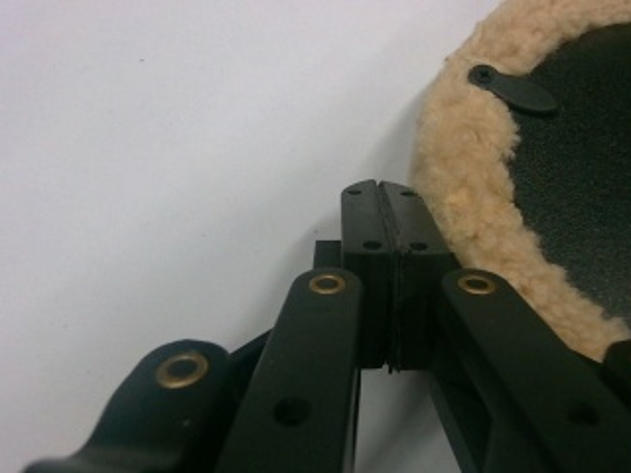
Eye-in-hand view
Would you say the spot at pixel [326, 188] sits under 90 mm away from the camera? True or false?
False.
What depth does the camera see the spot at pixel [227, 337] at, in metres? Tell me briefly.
The range from the camera to the spot at pixel [227, 337] is 0.103 m.
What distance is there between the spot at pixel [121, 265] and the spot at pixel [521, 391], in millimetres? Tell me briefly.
Straight-line distance, the spot at pixel [121, 265] to the spot at pixel [521, 391]: 99 mm.
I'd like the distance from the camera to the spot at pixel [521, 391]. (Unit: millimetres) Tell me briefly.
From where the picture was taken, the spot at pixel [521, 391] is about 51 mm away.
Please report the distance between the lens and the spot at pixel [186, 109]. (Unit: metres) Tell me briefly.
Along the camera's viewing axis, the spot at pixel [186, 109] is 0.136 m out.
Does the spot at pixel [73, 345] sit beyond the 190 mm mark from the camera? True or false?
False.
